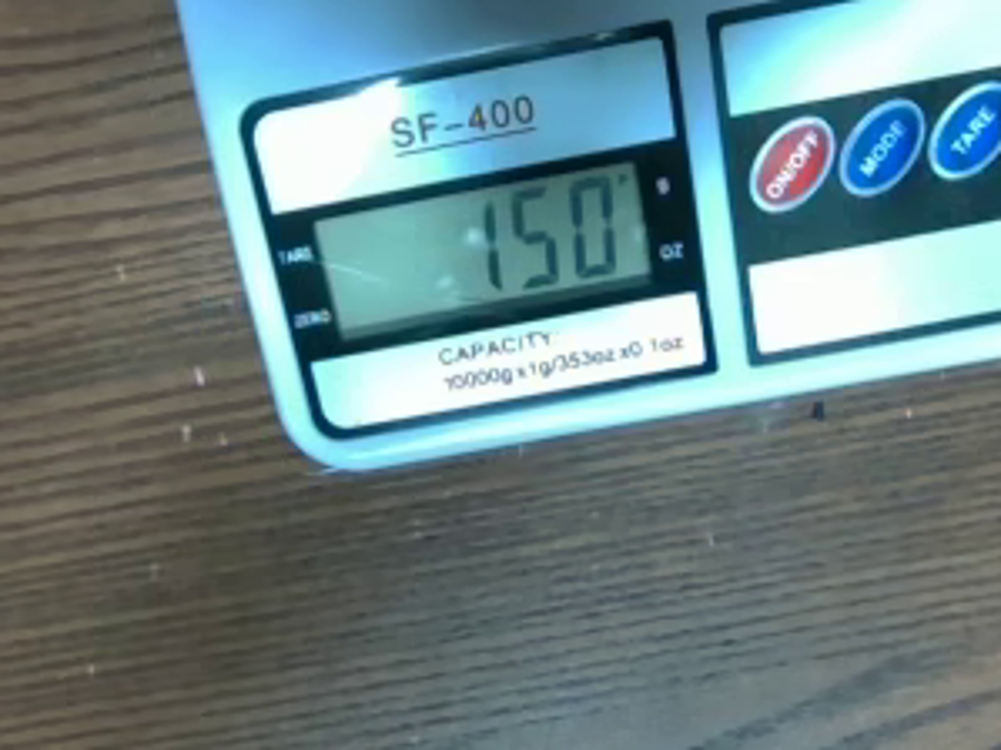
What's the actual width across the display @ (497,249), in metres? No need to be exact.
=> 0.02 m
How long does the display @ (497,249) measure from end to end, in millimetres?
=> Looks like 52 mm.
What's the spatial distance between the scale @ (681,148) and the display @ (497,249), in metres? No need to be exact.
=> They're about 0.03 m apart.
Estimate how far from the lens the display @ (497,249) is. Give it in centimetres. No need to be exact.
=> It's about 18 cm away.
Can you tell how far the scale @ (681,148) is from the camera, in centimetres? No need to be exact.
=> It's 17 cm away.
